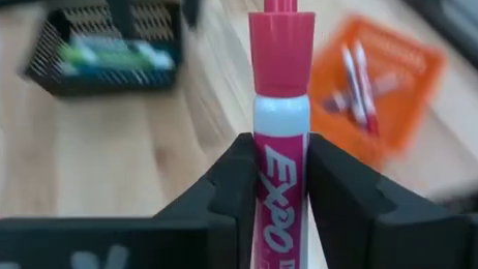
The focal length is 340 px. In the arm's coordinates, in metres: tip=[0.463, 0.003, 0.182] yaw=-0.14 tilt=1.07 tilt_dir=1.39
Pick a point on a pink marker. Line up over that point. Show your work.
Pink marker: at (280, 122)
Spot straight below the gripper: (281, 145)
Gap right in the picture ≈ -0.002 m
Gap up in the picture ≈ -0.004 m
Picture right, in the arm's axes = (cos(yaw), sin(yaw)) = (cos(-0.14), sin(-0.14)) = (0.990, -0.140)
Picture up, in the arm's axes = (-sin(yaw), cos(yaw)) = (0.140, 0.990)
Move = gap right · picture right + gap up · picture up = -0.002 · (0.990, -0.140) + (-0.004) · (0.140, 0.990) = (-0.003, -0.004) m
Goal = tip + move = (0.463, 0.003) + (-0.003, -0.004) = (0.460, -0.001) m
Distance to move = √((-0.003)² + (-0.004)²) = 0.005 m
Lined up already (within 0.02 m)? 0.005 < 0.02, so yes
